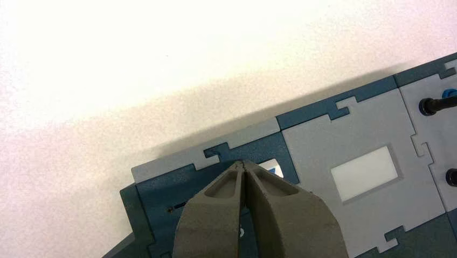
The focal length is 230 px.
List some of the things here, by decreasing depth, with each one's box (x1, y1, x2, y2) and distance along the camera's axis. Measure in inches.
dark blue puzzle tile: [394, 53, 457, 87]; 6.9 in
gray puzzle tile: [400, 74, 457, 211]; 6.8 in
black plastic peg: [446, 168, 457, 187]; 6.7 in
black plastic peg: [419, 96, 457, 116]; 6.7 in
dark blue puzzle tile: [357, 214, 457, 258]; 6.6 in
dark blue puzzle tile: [276, 76, 397, 130]; 6.5 in
white rectangular block: [331, 146, 398, 202]; 6.4 in
gray puzzle tile: [282, 89, 444, 257]; 6.3 in
dark blue puzzle tile: [204, 132, 299, 184]; 6.1 in
gray puzzle tile: [131, 118, 280, 183]; 5.8 in
dark blue puzzle tile: [137, 162, 233, 258]; 5.6 in
dark blue puzzle tile: [103, 184, 154, 258]; 5.5 in

